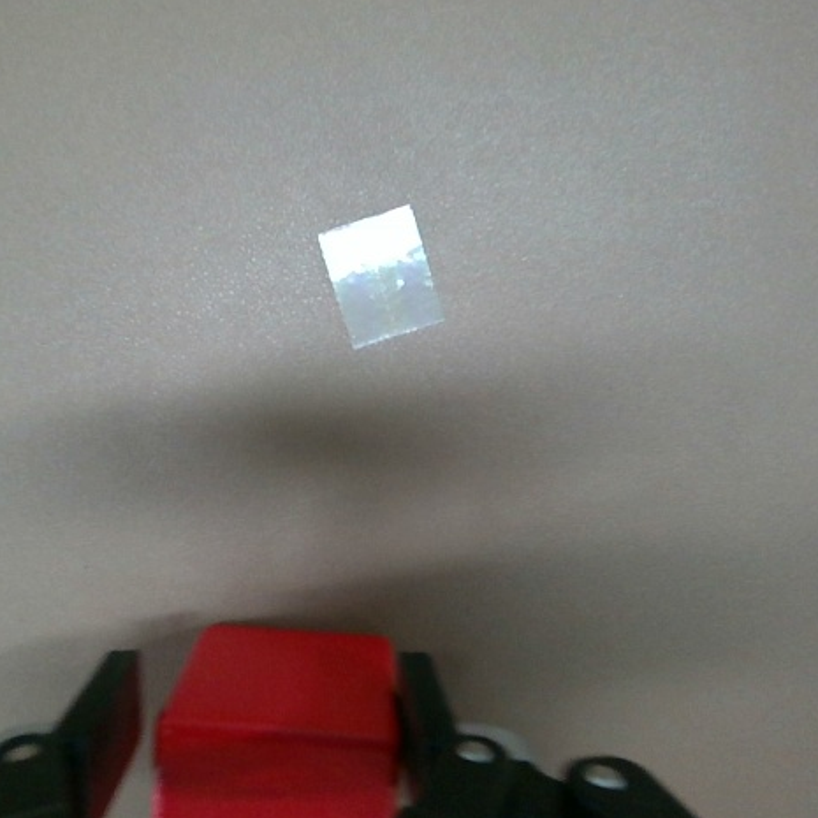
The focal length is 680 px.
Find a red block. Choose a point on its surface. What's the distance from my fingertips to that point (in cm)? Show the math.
Where the fingertips would meet: pixel (267, 685), depth ~ 16.4 cm
Red block: pixel (278, 720), depth ~ 13.6 cm
Ahead = object depth - fingertip depth = 13.6 - 16.4 = -2.8 cm
Right of the fingertips ~ 0.4 cm
Down from the fingertips ~ -0.4 cm
Distance = sqrt(ahead**2 + right**2 + down**2) = sqrt((-2.8)**2 + 0.4**2 + (-0.4)**2) = 2.9 cm
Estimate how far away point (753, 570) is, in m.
0.173
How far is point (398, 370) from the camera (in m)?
0.170
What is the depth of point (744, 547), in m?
0.172
